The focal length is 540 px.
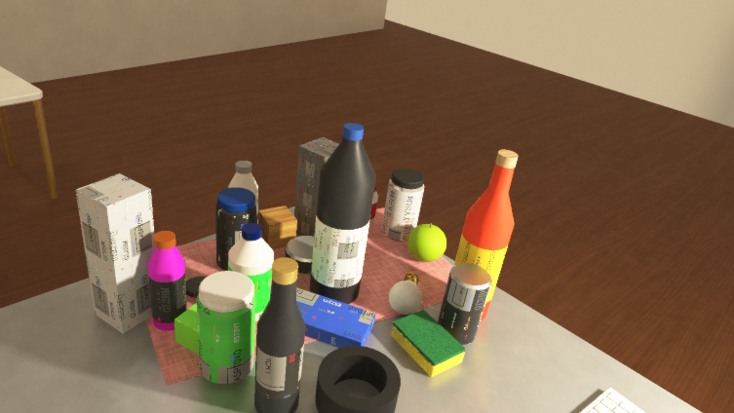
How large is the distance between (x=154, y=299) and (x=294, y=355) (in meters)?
0.266

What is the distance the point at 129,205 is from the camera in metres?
0.729

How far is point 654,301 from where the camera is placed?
213.9 centimetres

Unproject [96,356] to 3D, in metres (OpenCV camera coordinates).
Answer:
(-0.384, 0.214, 0.766)

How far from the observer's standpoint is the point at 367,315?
0.875 m

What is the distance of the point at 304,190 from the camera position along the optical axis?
104.1 cm

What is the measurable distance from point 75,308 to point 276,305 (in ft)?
1.341

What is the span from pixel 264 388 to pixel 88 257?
1.075 feet

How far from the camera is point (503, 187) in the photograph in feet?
2.715

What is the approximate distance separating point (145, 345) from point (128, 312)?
56 mm

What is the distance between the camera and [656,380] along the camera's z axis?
1761mm

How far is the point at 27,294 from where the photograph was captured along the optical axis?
1.734 meters

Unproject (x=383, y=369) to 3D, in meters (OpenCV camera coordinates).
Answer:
(0.023, 0.227, 0.753)

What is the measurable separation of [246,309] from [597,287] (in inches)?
72.04

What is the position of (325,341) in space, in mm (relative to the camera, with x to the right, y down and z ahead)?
(-65, 210, 844)

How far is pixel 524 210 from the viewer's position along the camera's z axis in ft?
8.741

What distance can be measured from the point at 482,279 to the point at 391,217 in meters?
0.306

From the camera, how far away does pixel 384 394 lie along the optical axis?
0.712m
